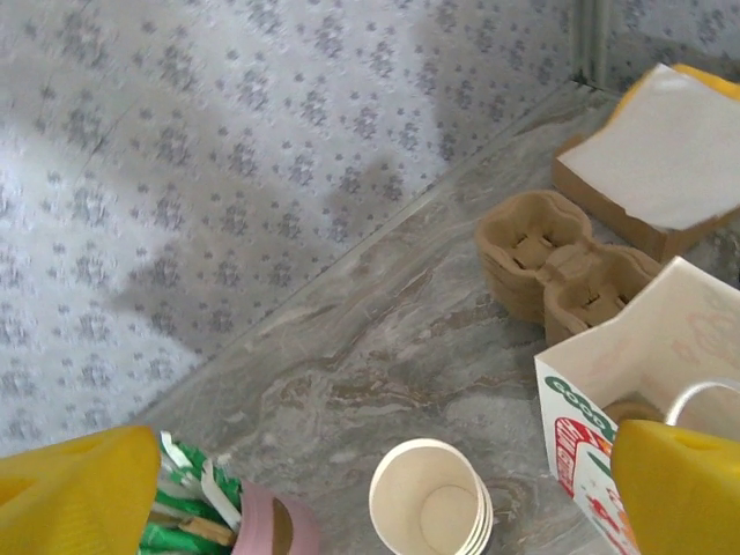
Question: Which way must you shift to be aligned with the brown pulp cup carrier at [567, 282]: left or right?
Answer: right

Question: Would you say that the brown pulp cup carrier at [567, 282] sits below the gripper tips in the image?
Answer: no

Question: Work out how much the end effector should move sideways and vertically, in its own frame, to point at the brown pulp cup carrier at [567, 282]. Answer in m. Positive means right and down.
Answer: [0.181, 0.122]

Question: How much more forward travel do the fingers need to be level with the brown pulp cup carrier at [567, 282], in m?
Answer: 0.328

